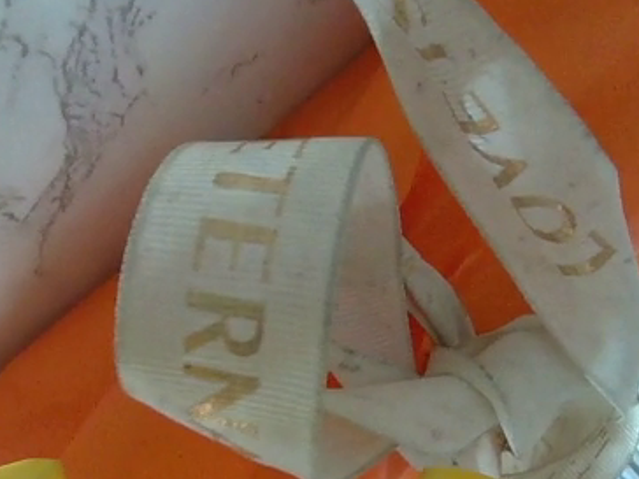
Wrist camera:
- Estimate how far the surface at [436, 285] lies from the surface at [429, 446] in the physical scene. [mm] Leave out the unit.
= 32
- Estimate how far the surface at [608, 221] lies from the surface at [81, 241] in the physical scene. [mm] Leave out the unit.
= 97
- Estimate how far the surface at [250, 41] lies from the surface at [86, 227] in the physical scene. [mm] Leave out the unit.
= 49
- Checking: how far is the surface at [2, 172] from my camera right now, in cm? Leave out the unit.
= 10.6
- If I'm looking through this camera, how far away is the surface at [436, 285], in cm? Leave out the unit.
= 12.6
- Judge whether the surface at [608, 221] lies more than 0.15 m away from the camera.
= No.
